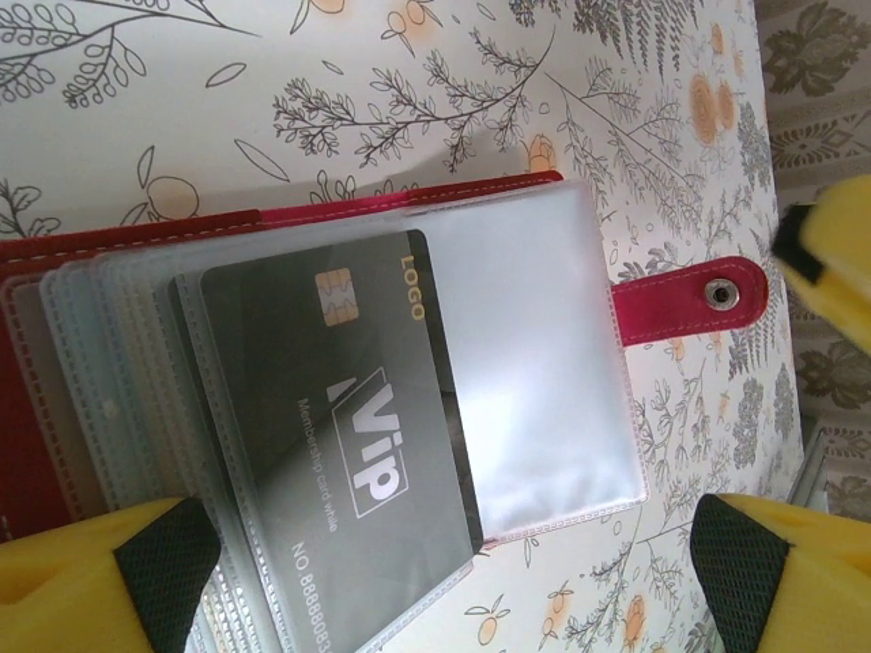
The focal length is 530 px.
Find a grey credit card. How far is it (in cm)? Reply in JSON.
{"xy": [328, 333], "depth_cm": 10.7}
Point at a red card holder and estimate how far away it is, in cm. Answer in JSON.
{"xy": [672, 305], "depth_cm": 15.0}
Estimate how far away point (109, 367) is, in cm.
8.4
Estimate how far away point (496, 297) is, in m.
0.136
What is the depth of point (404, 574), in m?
0.118
